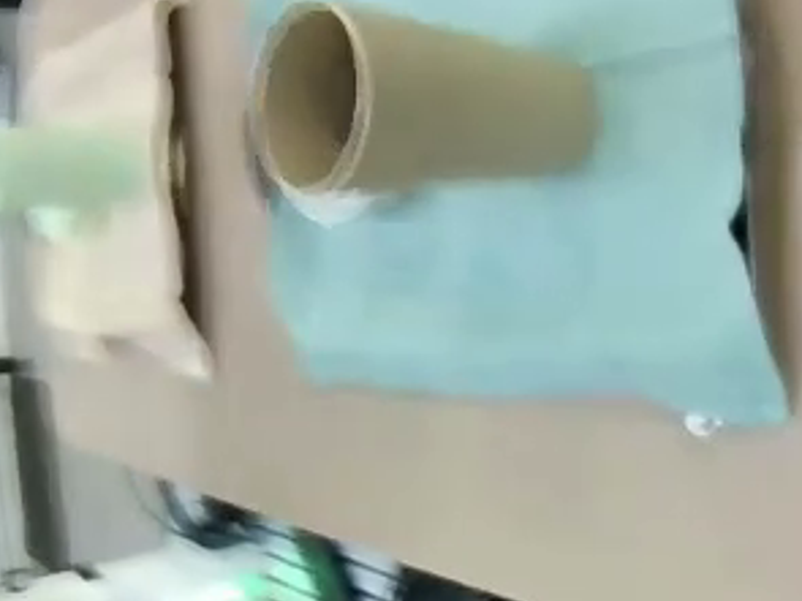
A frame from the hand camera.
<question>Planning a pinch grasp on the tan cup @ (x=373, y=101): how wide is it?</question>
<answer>Somewhere near 7.1 cm.</answer>
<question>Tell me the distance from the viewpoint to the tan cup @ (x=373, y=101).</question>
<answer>I'd say 38.7 cm.</answer>
